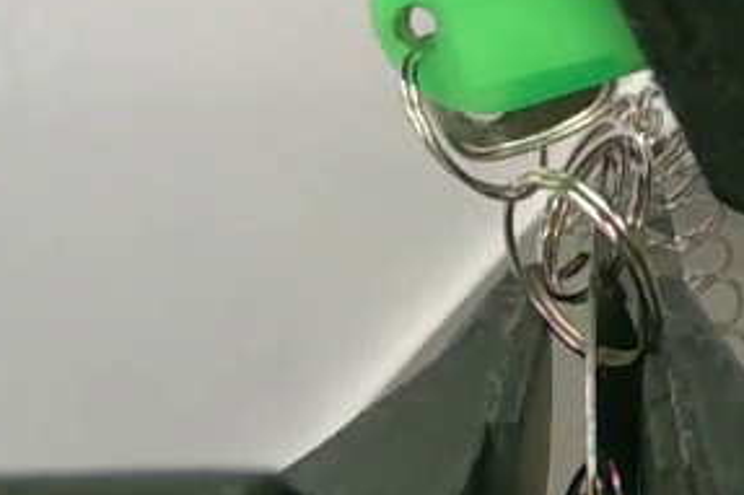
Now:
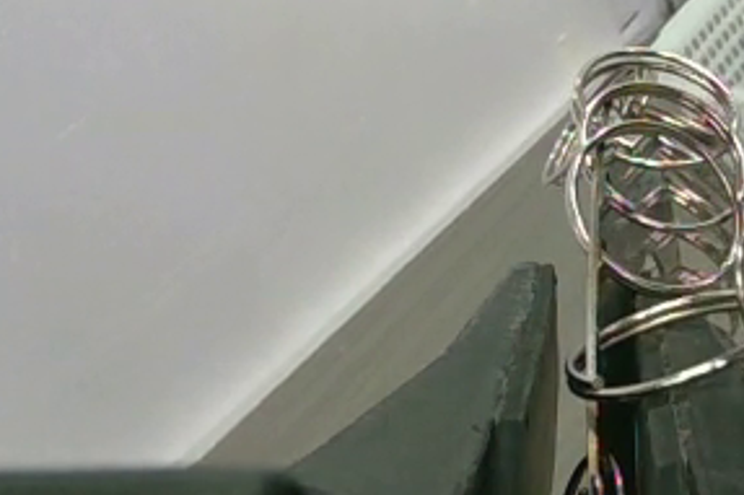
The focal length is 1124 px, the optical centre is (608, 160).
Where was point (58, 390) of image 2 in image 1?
hidden
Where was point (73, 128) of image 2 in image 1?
[88, 234]
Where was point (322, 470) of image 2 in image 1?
on the gripper
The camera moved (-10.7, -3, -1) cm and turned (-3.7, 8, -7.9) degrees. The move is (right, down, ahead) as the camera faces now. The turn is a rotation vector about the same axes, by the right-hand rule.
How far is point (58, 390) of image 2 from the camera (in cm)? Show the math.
Same point in image 1: hidden, so can't triangulate
Estimated depth ≈ 69.1 cm
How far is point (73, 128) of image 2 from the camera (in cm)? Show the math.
Same point in image 1: (88, 234)
Lens distortion: small
With the camera's turn undone = (88, 234) rotated by (3.7, -8, 7.9) degrees = (-117, 75)
Shift in x = -117 − 73 = -190 px
Pixels from centre = -117 − 608 = -725 px
Depth = (focal length × move right − pixels from centre × move ahead) / shift = (1124 × (-10.7) − (-725) × (-1)) / (-190) = (-12026.8 − 725) / (-190) = -12751.8 / (-190) = 67.1 cm
